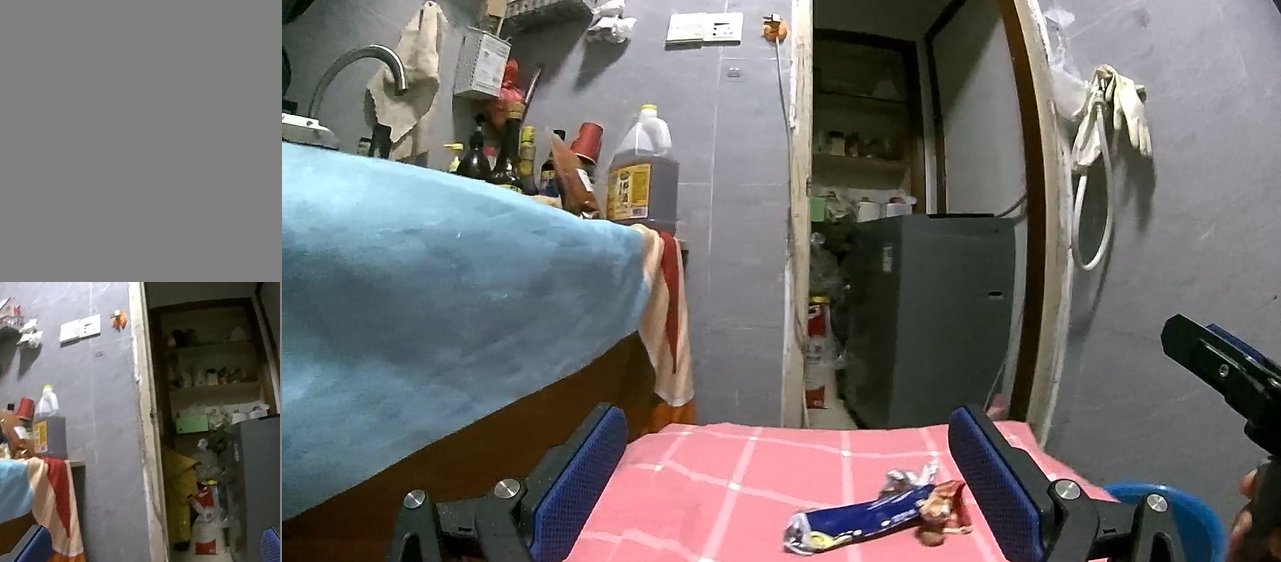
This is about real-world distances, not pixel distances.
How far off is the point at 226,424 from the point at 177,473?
574mm

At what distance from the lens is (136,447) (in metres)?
0.822

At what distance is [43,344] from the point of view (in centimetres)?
96.4

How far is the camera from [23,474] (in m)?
0.522

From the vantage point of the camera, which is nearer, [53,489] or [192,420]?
[53,489]

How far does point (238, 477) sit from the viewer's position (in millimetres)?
1163

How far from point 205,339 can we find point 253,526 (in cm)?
166.6

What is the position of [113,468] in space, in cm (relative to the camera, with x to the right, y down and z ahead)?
(-9.0, 15.5, 83.0)

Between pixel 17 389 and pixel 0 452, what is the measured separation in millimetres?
373

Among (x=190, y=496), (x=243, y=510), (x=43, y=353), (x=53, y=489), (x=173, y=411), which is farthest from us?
(x=173, y=411)

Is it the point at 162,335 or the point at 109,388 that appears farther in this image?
the point at 162,335

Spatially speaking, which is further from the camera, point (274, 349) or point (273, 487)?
point (274, 349)

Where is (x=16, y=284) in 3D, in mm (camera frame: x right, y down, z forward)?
(-661, -753, 1080)

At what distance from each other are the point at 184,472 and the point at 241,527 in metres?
0.618

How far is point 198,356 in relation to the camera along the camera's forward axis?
2.126 metres

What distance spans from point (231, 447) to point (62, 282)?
1.201 m

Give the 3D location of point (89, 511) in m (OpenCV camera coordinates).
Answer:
(-0.181, 0.311, 0.829)

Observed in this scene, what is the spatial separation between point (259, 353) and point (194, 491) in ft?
4.183

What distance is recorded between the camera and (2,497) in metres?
0.438

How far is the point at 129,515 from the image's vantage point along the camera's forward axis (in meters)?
0.800

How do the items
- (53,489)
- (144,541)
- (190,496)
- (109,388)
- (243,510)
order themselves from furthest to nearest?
1. (190,496)
2. (243,510)
3. (109,388)
4. (144,541)
5. (53,489)

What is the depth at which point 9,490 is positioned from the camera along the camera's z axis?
0.462 metres

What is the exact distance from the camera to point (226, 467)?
1.491 m
